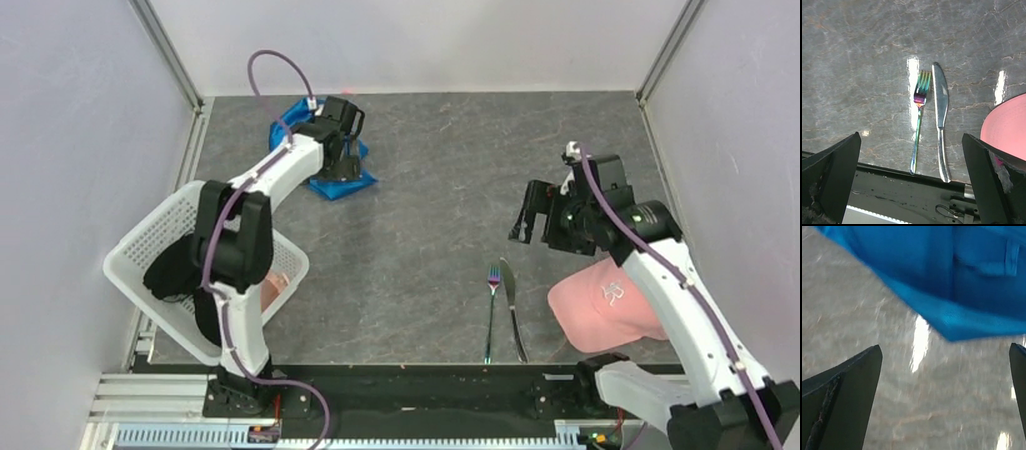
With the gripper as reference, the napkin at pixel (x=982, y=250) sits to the right.
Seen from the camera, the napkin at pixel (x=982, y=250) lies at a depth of 18.0 centimeters.
